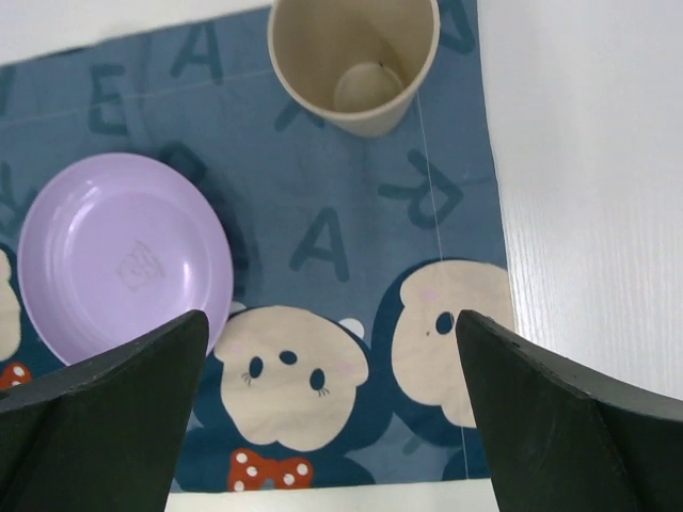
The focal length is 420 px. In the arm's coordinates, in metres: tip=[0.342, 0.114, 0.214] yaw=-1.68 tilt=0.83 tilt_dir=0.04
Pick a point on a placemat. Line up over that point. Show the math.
Placemat: pixel (364, 240)
Going straight down, the gripper lands at: (370, 272)
Error right in the image: about -0.005 m
Error up in the image: about 0.026 m
Image right, in the arm's axes = (cos(yaw), sin(yaw)) = (cos(-1.68), sin(-1.68)) = (-0.109, -0.994)
Image up, in the arm's axes = (-sin(yaw), cos(yaw)) = (0.994, -0.109)
Move = error right * image right + error up * image up = -0.005 * (-0.109, -0.994) + 0.026 * (0.994, -0.109) = (0.026, 0.002) m
Goal = tip + move = (0.342, 0.114) + (0.026, 0.002) = (0.368, 0.116) m
Length of the move = sqrt(0.026^2 + 0.002^2) = 0.026 m
Lined up before moving (within 0.02 m)? 0.026 >= 0.02, so no
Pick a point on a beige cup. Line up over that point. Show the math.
Beige cup: pixel (352, 59)
Going straight down, the gripper lands at: (370, 272)
Error right in the image: about -0.015 m
Error up in the image: about 0.167 m
Image right, in the arm's axes = (cos(yaw), sin(yaw)) = (cos(-1.68), sin(-1.68)) = (-0.109, -0.994)
Image up, in the arm's axes = (-sin(yaw), cos(yaw)) = (0.994, -0.109)
Move = error right * image right + error up * image up = -0.015 * (-0.109, -0.994) + 0.167 * (0.994, -0.109) = (0.168, -0.003) m
Goal = tip + move = (0.342, 0.114) + (0.168, -0.003) = (0.510, 0.111) m
Length of the move = sqrt(0.168^2 + (-0.003)^2) = 0.168 m
Lined up before moving (within 0.02 m)? 0.168 >= 0.02, so no
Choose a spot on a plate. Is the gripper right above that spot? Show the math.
Plate: pixel (124, 250)
Going straight down, the gripper lands at: (370, 272)
Error right in the image: about -0.219 m
Error up in the image: about 0.015 m
Image right, in the arm's axes = (cos(yaw), sin(yaw)) = (cos(-1.68), sin(-1.68)) = (-0.109, -0.994)
Image up, in the arm's axes = (-sin(yaw), cos(yaw)) = (0.994, -0.109)
Move = error right * image right + error up * image up = -0.219 * (-0.109, -0.994) + 0.015 * (0.994, -0.109) = (0.039, 0.216) m
Goal = tip + move = (0.342, 0.114) + (0.039, 0.216) = (0.381, 0.330) m
Length of the move = sqrt(0.039^2 + 0.216^2) = 0.219 m
Lined up (within 0.02 m)? 0.219 >= 0.02, so no
